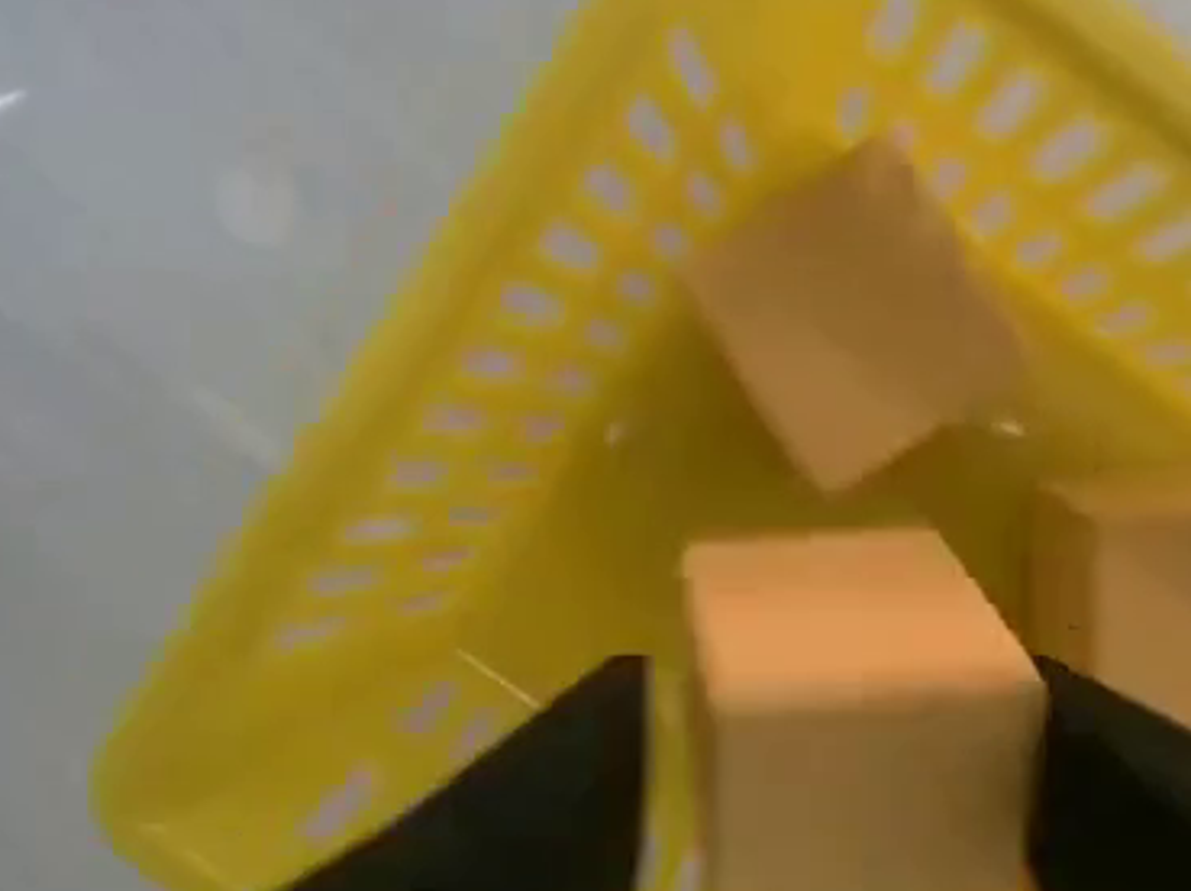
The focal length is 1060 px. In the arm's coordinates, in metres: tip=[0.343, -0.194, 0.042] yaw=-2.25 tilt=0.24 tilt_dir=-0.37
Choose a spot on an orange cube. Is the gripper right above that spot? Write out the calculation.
Orange cube: pixel (860, 718)
Spot straight below the gripper: (853, 709)
Offset right in the image: about 0.000 m
Offset up in the image: about 0.005 m
Image right, in the arm's axes = (cos(yaw), sin(yaw)) = (cos(-2.25), sin(-2.25)) = (-0.628, -0.778)
Image up, in the arm's axes = (-sin(yaw), cos(yaw)) = (0.778, -0.628)
Move = offset right * image right + offset up * image up = 0.000 * (-0.628, -0.778) + 0.005 * (0.778, -0.628) = (0.004, -0.003) m
New position = tip + move = (0.343, -0.194) + (0.004, -0.003) = (0.347, -0.197) m
Distance to move = sqrt(0.004^2 + (-0.003)^2) = 0.005 m
Lined up (within 0.02 m)? 0.005 < 0.02, so yes
